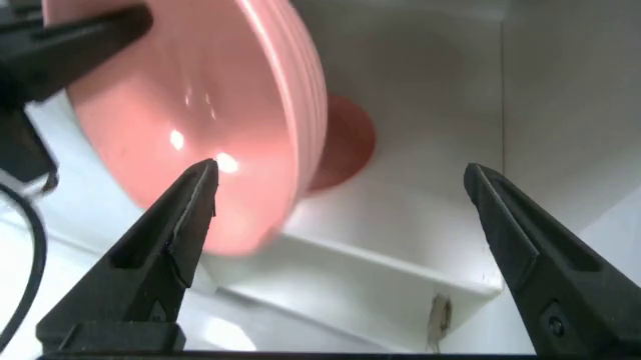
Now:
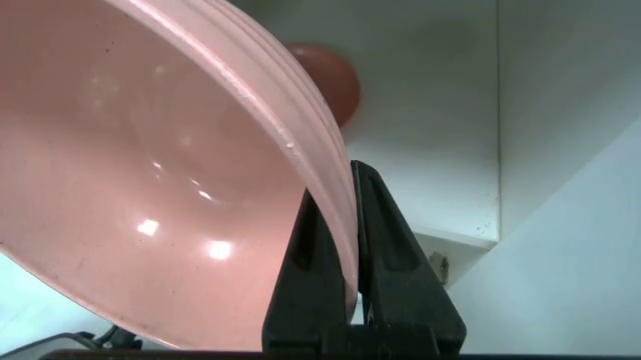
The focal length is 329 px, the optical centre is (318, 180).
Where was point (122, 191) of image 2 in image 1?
hidden
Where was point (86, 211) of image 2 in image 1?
hidden
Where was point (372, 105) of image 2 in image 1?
[382, 148]
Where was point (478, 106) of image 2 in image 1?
[483, 155]
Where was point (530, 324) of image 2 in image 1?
out of view
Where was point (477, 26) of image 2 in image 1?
[483, 79]
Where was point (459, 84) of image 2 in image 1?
[465, 133]
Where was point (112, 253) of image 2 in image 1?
hidden
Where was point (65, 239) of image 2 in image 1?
hidden
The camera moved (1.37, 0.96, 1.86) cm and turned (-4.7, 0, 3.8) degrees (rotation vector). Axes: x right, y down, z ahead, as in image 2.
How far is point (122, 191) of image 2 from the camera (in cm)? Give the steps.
In image 1: hidden, so can't triangulate
Depth by eye ≈ 15.5 cm
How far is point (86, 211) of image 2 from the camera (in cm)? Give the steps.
In image 1: hidden, so can't triangulate
Depth by eye ≈ 14.8 cm
